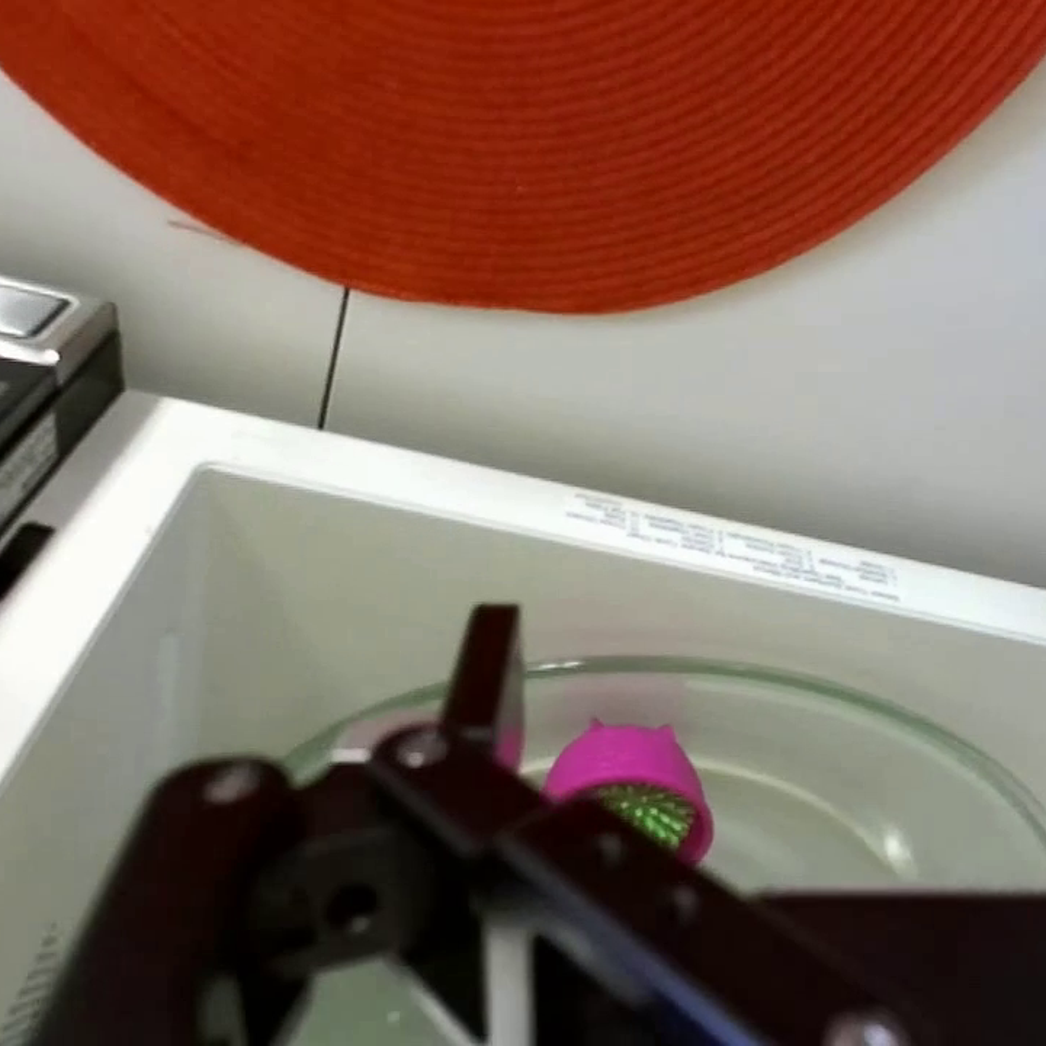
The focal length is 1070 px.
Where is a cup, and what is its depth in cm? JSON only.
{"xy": [626, 760], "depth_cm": 35.3}
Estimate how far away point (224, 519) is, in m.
0.35
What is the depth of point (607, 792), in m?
0.35
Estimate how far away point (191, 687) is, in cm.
38.0
